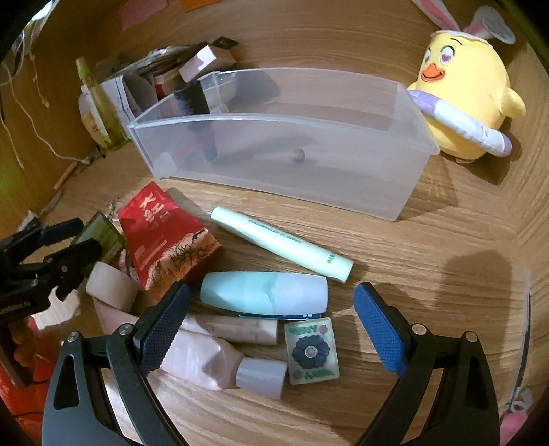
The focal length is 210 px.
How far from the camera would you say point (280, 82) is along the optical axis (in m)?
0.224

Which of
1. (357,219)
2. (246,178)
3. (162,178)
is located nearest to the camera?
(357,219)

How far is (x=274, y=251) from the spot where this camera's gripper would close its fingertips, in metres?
0.023

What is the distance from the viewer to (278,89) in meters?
0.235

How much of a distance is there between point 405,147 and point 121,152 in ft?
1.377

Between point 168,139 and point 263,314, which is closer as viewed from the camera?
point 263,314

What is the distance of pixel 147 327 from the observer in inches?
2.60

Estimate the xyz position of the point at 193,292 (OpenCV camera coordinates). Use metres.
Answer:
(-0.052, 0.044, 0.132)

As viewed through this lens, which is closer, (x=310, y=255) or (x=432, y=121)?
(x=310, y=255)

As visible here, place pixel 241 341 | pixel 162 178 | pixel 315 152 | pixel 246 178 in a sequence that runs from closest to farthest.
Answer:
pixel 241 341, pixel 315 152, pixel 246 178, pixel 162 178

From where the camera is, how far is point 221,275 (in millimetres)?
119

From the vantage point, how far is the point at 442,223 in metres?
0.140

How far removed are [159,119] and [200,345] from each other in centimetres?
22.1

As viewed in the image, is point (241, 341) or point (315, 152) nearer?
point (241, 341)

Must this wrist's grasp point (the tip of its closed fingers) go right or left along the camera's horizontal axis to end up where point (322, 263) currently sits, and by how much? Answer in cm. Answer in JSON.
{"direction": "right", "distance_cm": 3.0}

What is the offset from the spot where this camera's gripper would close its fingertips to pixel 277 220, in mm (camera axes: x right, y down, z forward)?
(4, -42, 35)

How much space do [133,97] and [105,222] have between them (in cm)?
24.0

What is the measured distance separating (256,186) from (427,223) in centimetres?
15.1

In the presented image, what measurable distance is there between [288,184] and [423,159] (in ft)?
0.333

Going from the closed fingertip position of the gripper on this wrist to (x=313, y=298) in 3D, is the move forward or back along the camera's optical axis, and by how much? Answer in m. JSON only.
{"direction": "back", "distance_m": 0.024}

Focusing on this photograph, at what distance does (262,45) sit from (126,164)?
29.9 cm

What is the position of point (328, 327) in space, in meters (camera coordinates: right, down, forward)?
(0.031, 0.052, 0.099)

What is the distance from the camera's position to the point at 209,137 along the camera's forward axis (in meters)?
0.146

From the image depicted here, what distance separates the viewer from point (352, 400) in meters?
0.082

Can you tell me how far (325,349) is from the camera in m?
0.093

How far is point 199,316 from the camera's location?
0.364ft

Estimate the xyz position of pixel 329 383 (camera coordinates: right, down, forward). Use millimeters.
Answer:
(33, 87, 91)
